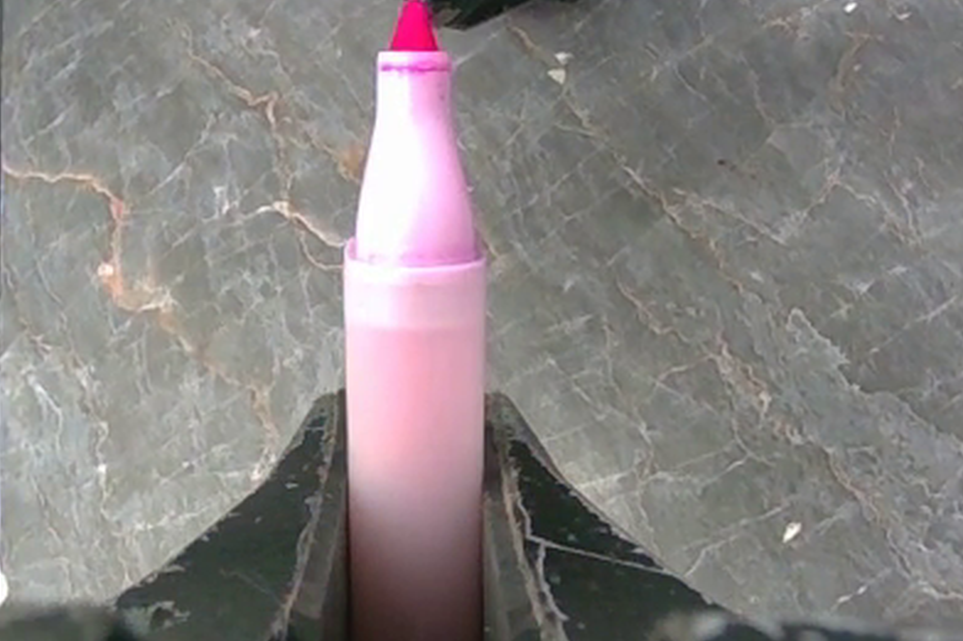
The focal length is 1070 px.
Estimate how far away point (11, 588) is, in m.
0.317
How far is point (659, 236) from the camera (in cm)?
30.7
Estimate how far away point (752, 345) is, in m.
0.284
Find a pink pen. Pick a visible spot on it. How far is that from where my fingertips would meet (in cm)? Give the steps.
Where the fingertips would meet: at (420, 415), depth ≈ 15.0 cm
Pink pen: at (411, 254), depth ≈ 10.1 cm
Forward = object depth - fingertip depth = 10.1 - 15.0 = -4.9 cm
Right of the fingertips ≈ 0.0 cm
Down from the fingertips ≈ -2.1 cm
Straight-line distance = √(forward² + right² + down²) = √((-4.9)² + 0.0² + (-2.1)²) = 5.3 cm
